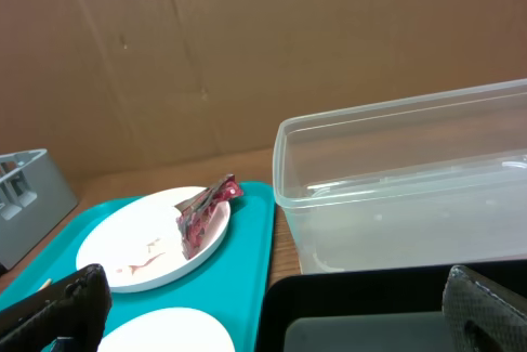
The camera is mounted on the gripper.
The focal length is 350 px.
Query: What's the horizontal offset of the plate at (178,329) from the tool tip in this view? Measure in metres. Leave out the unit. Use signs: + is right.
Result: -0.076
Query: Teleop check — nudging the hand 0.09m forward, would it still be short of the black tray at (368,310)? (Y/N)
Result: Y
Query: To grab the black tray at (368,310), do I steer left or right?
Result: right
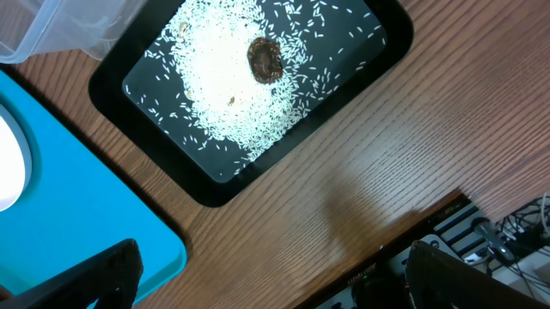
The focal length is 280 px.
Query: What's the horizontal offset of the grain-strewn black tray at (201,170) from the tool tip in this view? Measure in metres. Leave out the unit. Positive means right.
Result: -0.088
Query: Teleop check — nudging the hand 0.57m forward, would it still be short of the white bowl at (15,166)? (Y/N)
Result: N
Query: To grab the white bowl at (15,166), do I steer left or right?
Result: left
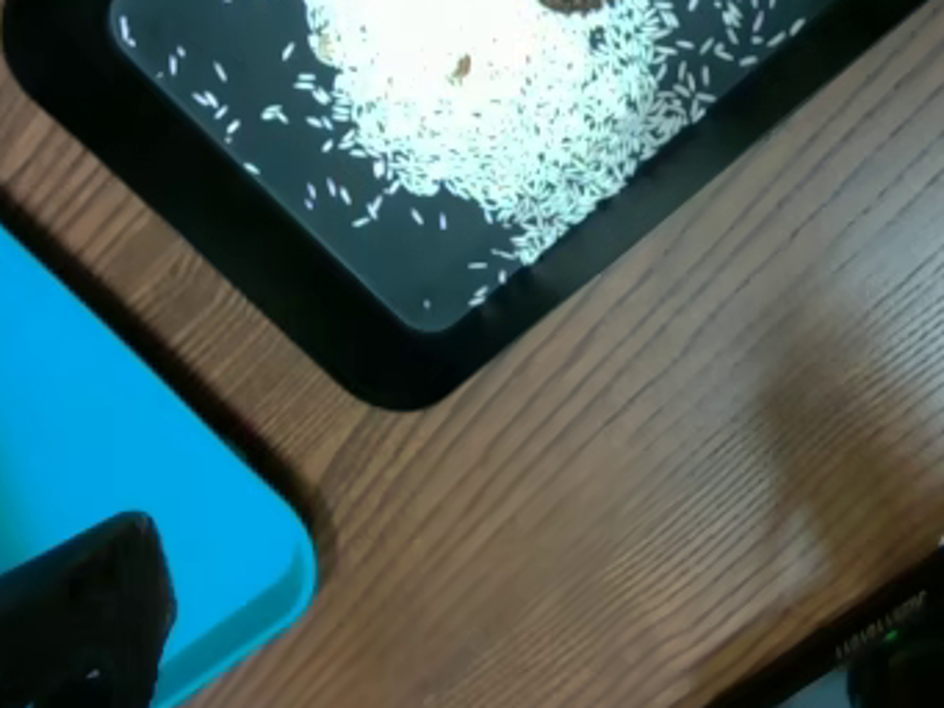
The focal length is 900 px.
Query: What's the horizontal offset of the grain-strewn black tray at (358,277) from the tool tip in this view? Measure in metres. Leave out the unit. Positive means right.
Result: -0.090
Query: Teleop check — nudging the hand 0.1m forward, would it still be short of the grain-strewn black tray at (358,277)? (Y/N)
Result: Y
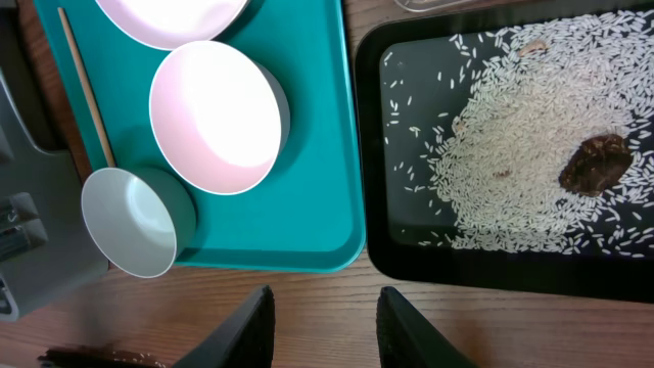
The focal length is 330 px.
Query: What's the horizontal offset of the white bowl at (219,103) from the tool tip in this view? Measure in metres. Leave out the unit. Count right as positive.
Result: -0.095
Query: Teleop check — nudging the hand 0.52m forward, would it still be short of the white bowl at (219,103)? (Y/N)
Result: N
